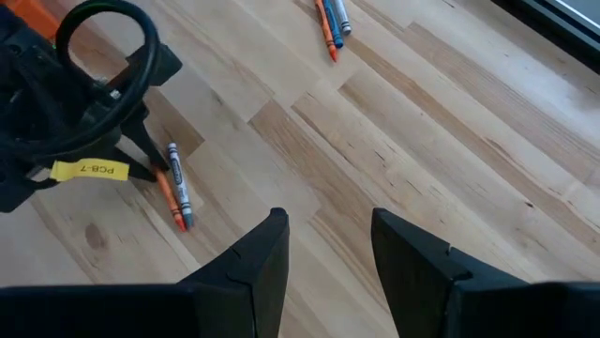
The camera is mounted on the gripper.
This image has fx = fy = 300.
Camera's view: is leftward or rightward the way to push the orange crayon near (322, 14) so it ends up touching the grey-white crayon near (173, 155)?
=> Leftward
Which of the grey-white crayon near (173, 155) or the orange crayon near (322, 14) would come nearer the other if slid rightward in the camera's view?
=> The grey-white crayon
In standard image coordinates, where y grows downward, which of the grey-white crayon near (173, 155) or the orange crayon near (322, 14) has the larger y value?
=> The grey-white crayon
